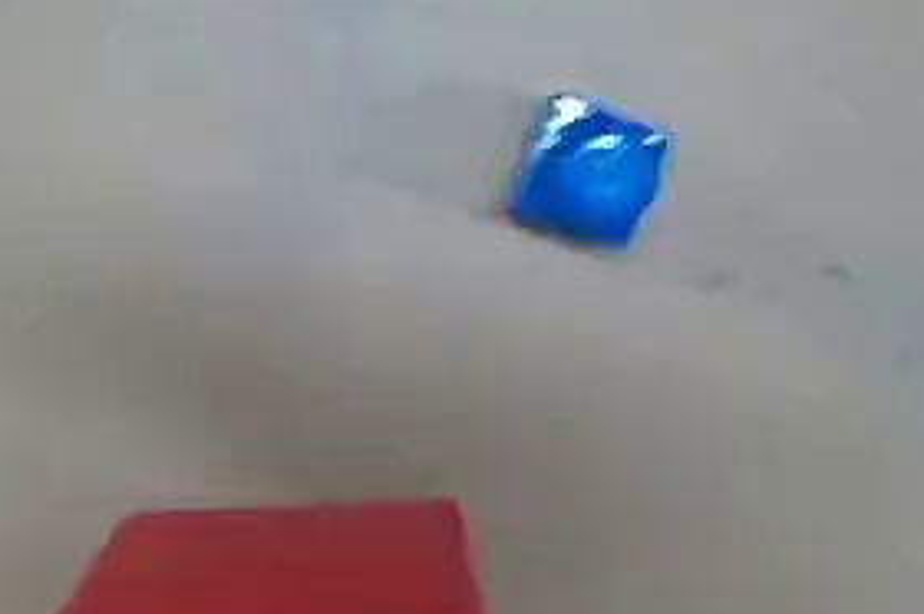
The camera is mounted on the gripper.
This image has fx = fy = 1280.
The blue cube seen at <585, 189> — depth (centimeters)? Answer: Roughly 30.5 cm from the viewpoint.
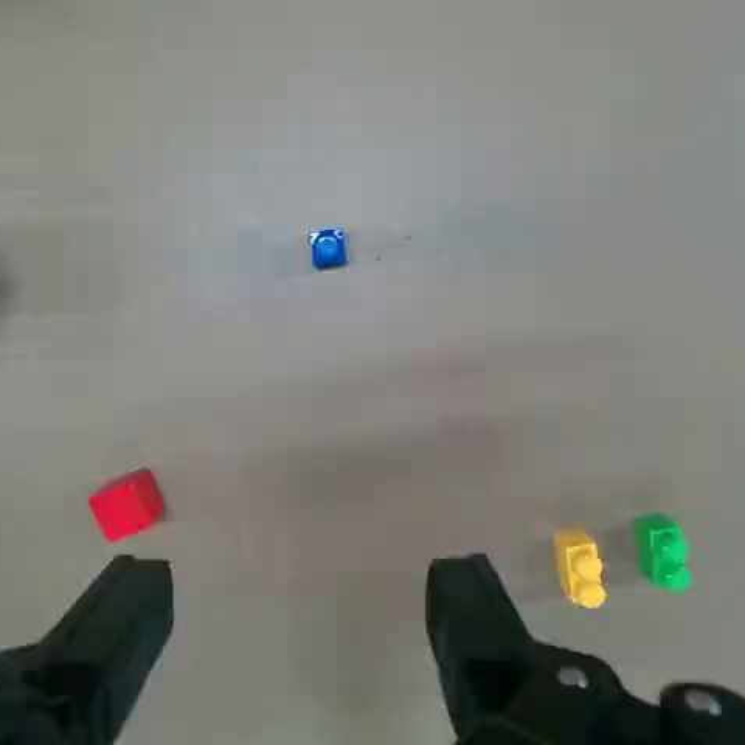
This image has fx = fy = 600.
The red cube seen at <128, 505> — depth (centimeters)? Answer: Roughly 57.3 cm from the viewpoint.
